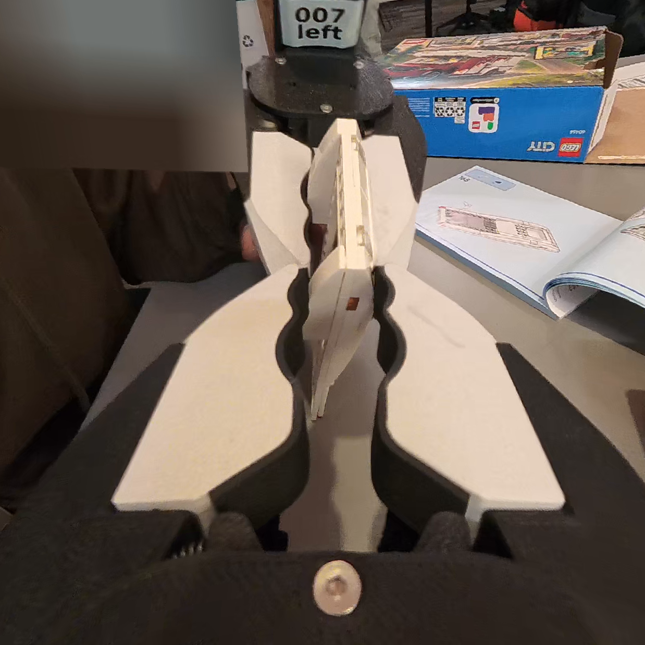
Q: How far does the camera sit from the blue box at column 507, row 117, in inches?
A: 16.1
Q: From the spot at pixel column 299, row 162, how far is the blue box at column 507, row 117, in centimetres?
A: 33.4
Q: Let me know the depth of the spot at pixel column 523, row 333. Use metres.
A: 0.277
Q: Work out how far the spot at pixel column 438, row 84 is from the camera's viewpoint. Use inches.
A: 16.8
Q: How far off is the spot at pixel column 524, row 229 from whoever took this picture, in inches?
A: 13.6
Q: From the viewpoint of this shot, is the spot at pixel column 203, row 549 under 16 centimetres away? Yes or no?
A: Yes
